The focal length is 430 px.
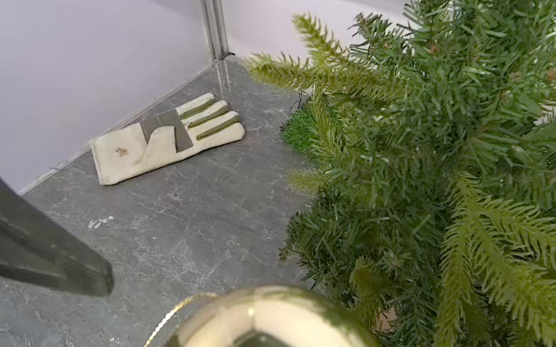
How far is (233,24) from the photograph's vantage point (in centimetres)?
90.1

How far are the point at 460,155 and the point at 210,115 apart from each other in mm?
567

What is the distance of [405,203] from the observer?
27.8cm

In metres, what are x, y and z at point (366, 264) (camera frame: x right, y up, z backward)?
(0.054, -0.052, -0.262)

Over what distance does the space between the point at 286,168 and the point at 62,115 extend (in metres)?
0.399

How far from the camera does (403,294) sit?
29.6 cm

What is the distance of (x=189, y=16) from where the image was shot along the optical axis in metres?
0.878

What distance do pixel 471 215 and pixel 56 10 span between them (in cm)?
68.1

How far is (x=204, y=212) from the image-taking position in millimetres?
638

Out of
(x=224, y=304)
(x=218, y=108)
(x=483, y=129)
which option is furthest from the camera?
(x=218, y=108)

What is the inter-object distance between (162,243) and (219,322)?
552 mm

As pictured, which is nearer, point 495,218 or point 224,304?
point 224,304

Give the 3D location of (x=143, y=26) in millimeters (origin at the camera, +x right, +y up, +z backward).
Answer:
(-253, 258, -802)

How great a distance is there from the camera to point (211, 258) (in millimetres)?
579

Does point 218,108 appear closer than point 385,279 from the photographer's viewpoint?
No

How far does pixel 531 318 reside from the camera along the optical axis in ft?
0.614

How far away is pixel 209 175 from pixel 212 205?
6.3 centimetres

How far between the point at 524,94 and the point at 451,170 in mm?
62

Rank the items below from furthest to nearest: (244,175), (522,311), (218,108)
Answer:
(218,108) > (244,175) > (522,311)

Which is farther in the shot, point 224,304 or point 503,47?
point 503,47

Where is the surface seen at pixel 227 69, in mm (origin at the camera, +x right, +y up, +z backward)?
(-109, 206, -910)

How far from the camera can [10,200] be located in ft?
0.361

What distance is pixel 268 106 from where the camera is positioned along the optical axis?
807 mm
